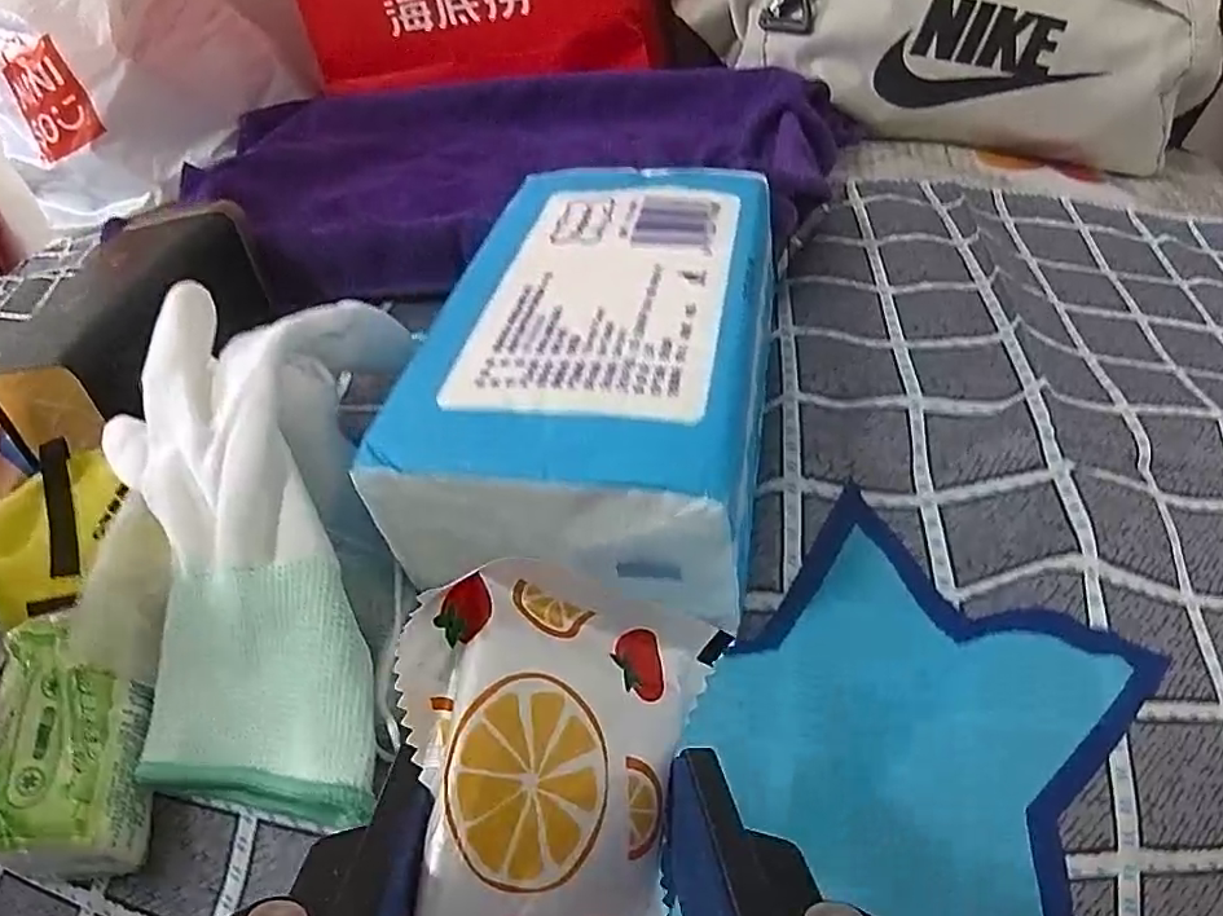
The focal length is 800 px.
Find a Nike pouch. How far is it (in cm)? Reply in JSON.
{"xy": [1010, 22], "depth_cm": 30.6}
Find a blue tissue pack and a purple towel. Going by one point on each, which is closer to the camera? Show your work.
Blue tissue pack: pixel (572, 413), depth ≈ 17.6 cm
Purple towel: pixel (370, 197), depth ≈ 40.8 cm
Comparison: 17.6 < 40.8
Closer: blue tissue pack
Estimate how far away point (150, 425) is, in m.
0.211
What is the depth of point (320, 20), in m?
0.421
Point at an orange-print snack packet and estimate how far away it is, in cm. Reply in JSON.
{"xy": [542, 694], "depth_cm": 11.0}
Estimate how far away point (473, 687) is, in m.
0.107
